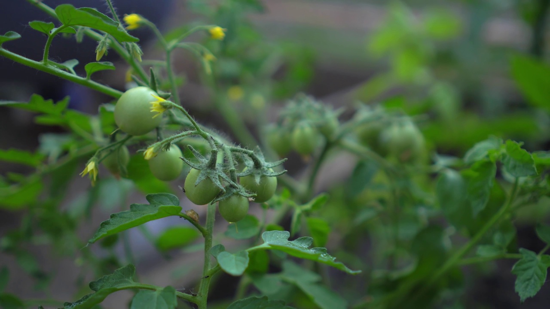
<question>Am I right that the plant stem at x=207, y=258 is closer to the camera than pixel x=67, y=39, or not? Return a boolean.</question>
<answer>true</answer>
<question>depth from camera for the cluster of tomatoes at x=172, y=161
In inches, please. Just the number.</question>
<answer>12.1</answer>
<question>Compute the depth of the green leaf at x=300, y=248 in camera coordinates. In inches, please. Just the number.</question>
<answer>10.7</answer>
<question>How far does pixel x=474, y=225 lie from the point of view of this shot in inches? Just the number.</question>
<answer>15.2</answer>
